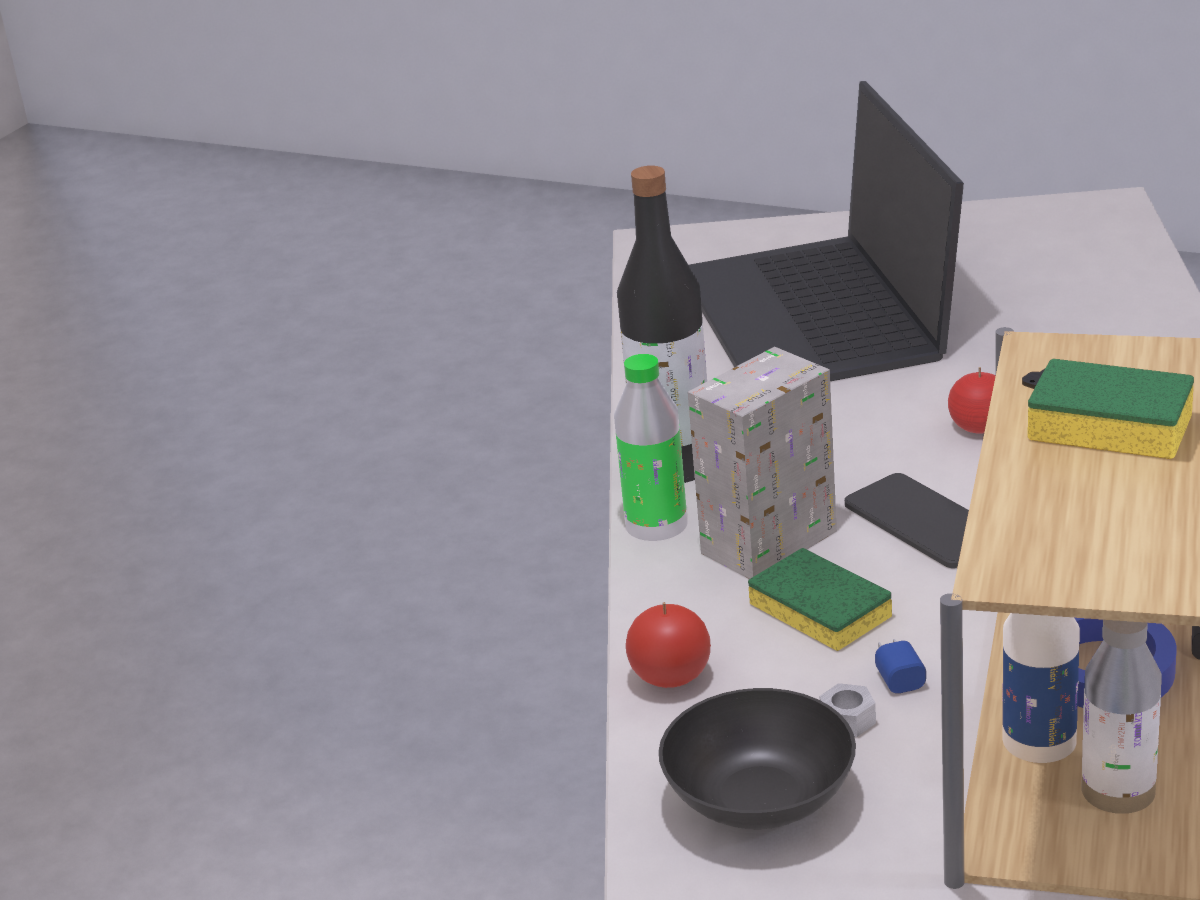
far object the spot at pixel (793, 276) vs the spot at pixel (680, 434):
spot at pixel (793, 276)
the plug @ (900, 666) camera distance (metres):
1.64
the phone @ (913, 516) distance from viewpoint (metres):
1.86
estimated 3D distance, the box @ (763, 461) to the bottle @ (1121, 720) (metres):
0.42
